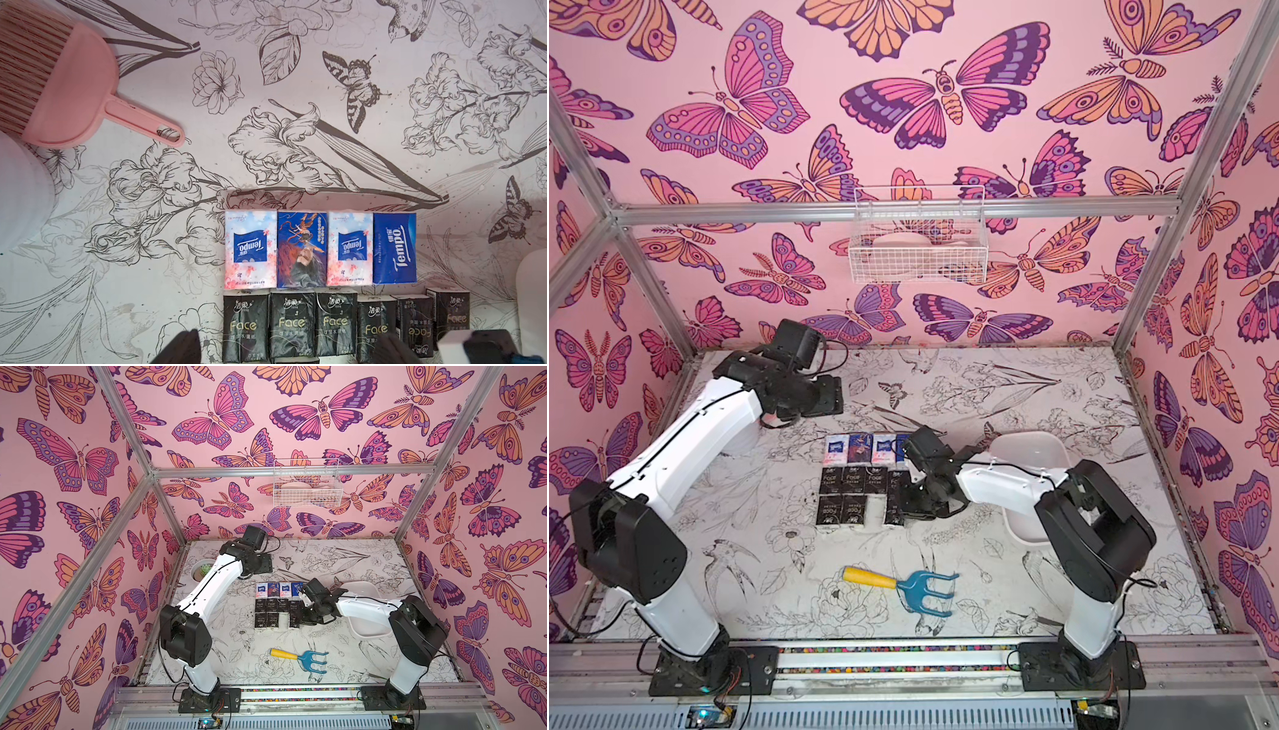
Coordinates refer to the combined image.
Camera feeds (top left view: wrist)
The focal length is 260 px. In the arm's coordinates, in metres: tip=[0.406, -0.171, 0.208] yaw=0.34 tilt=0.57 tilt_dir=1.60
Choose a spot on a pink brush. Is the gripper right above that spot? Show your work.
Pink brush: pixel (49, 80)
Spot straight below the gripper: (257, 267)
Error right in the picture ≈ -0.198 m
Error up in the picture ≈ 0.169 m
Picture right, in the arm's axes = (cos(yaw), sin(yaw)) = (cos(0.34), sin(0.34)) = (0.943, 0.333)
Picture up, in the arm's axes = (-sin(yaw), cos(yaw)) = (-0.333, 0.943)
Move = error right * picture right + error up * picture up = -0.198 * (0.943, 0.333) + 0.169 * (-0.333, 0.943) = (-0.243, 0.093) m
Target = tip + move = (0.406, -0.171) + (-0.243, 0.093) = (0.163, -0.078) m
Length of the move = sqrt((-0.243)^2 + 0.093^2) = 0.260 m
Lined up (within 0.02 m)? 0.260 >= 0.02, so no
